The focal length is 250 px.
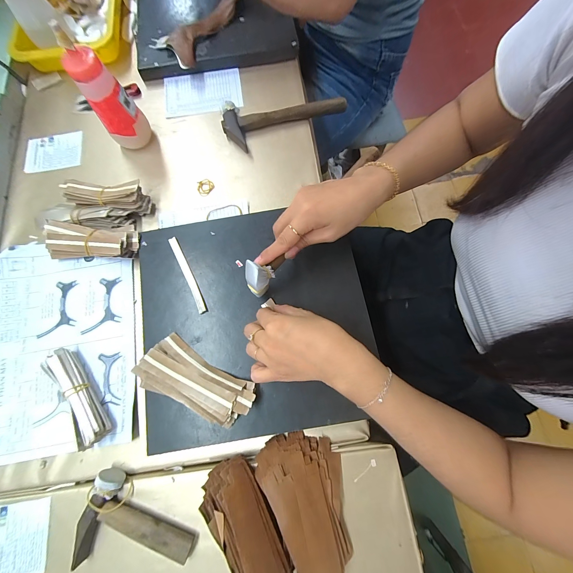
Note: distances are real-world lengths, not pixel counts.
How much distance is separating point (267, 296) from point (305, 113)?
33.6 cm

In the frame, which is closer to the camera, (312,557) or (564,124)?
(564,124)

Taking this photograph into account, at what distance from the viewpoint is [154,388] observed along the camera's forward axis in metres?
0.306

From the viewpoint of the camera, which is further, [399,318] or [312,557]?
[399,318]

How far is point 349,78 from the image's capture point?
0.570m

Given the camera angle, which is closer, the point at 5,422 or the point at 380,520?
the point at 380,520

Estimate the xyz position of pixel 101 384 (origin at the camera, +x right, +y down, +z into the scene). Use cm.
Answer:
(-25.4, 13.4, 34.5)

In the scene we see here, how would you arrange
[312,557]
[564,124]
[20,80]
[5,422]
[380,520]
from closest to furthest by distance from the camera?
1. [564,124]
2. [312,557]
3. [380,520]
4. [5,422]
5. [20,80]

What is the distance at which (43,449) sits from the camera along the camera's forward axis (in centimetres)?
32.5

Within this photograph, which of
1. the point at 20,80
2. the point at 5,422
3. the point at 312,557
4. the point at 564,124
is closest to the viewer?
the point at 564,124

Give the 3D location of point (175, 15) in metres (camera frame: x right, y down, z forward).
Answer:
(-0.219, -0.532, 0.494)

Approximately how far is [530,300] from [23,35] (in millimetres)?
845

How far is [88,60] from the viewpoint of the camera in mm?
332

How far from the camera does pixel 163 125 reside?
0.454 m

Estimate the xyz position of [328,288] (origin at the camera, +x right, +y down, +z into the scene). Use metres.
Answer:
(0.059, 0.003, 0.352)

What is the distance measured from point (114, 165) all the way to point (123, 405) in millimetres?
391

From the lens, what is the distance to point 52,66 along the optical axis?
0.483m

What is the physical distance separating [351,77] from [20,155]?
67.4 centimetres

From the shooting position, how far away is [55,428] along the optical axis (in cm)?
33.3

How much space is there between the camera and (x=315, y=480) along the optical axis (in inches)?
11.14

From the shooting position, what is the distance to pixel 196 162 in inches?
16.98

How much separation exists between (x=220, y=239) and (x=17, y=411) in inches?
14.13

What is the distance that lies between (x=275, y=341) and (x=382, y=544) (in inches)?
10.54
